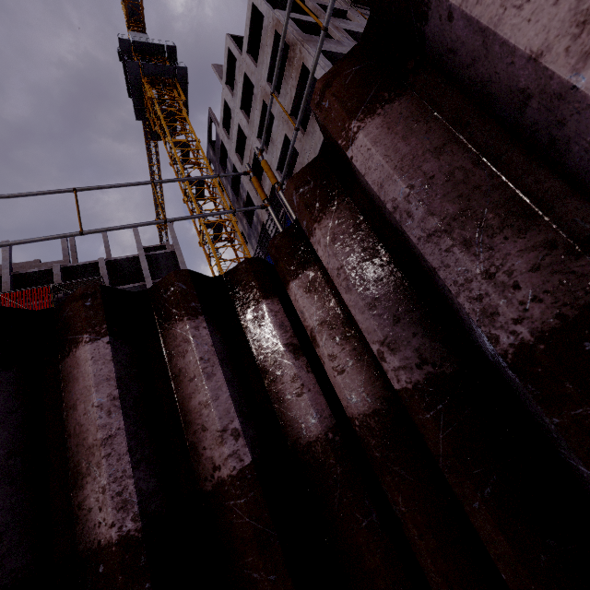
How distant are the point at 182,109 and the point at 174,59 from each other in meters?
9.52

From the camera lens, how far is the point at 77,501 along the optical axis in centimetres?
130

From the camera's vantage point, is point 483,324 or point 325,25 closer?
point 483,324

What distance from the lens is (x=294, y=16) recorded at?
59.1ft

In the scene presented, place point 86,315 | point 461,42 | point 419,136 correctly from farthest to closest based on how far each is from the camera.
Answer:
1. point 86,315
2. point 419,136
3. point 461,42

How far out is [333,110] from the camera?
1203 millimetres

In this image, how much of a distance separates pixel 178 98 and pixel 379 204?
35.9 m

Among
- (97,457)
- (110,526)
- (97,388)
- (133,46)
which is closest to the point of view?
(110,526)

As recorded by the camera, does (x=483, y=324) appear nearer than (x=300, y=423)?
Yes

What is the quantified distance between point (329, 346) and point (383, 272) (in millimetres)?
594

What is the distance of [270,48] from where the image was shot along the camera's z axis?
61.8 ft

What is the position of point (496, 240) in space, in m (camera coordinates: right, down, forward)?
(0.57, -0.15, 0.83)

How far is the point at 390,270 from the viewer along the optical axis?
129 cm

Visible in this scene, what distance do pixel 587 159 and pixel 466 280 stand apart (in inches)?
14.3

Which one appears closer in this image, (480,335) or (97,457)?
(480,335)

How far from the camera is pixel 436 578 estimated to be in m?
1.28

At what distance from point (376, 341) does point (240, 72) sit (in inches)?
1137

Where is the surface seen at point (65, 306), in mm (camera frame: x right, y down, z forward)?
(-1304, 66, 1680)

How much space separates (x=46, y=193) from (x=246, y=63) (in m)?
25.8

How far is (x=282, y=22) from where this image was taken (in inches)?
679

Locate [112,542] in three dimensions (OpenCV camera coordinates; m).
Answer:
(-0.73, 0.99, 1.17)

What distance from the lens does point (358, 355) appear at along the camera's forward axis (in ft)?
5.30

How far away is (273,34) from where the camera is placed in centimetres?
1823
